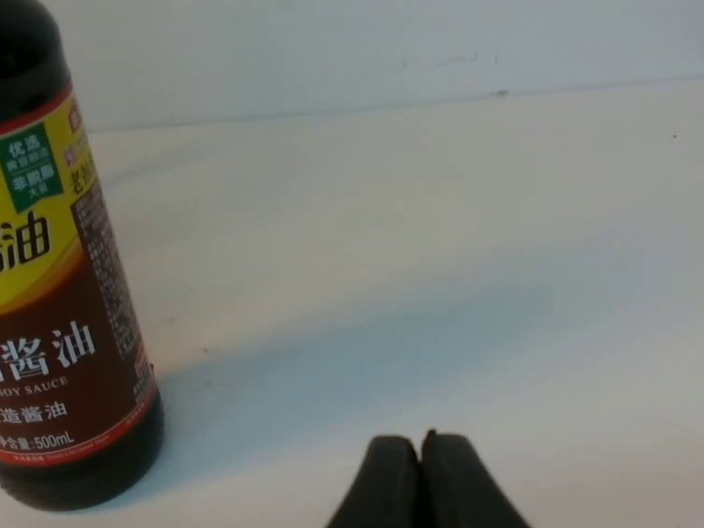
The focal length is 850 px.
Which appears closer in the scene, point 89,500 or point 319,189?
point 89,500

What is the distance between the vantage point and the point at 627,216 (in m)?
0.474

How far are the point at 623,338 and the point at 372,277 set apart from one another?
0.426ft

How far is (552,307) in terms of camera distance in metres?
0.409

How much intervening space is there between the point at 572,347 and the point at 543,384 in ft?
0.096

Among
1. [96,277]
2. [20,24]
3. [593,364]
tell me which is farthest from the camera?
[593,364]

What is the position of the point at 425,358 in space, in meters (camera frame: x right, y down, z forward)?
(0.033, 0.043, 0.385)

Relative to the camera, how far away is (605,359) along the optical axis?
1.233 feet

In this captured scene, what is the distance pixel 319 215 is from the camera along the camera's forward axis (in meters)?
0.498

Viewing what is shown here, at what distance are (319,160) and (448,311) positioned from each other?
18.4 cm

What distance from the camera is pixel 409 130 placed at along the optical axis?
1.924 ft

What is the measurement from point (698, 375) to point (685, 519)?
3.16 inches

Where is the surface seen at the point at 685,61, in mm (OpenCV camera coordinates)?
(246, -149, 619)

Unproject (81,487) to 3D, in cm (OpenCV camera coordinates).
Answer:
(-9.9, 8.2, 31.6)

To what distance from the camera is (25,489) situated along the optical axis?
1.031 feet

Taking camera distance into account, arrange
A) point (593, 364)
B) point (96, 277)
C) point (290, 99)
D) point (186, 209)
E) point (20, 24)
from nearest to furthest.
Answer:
point (20, 24) < point (96, 277) < point (593, 364) < point (186, 209) < point (290, 99)

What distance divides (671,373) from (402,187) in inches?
8.32

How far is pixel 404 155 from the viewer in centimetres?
55.4

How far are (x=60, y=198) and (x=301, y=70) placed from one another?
36.8 cm

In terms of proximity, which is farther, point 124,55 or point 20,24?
point 124,55

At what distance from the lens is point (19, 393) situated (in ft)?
0.946

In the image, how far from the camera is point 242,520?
1.037 ft
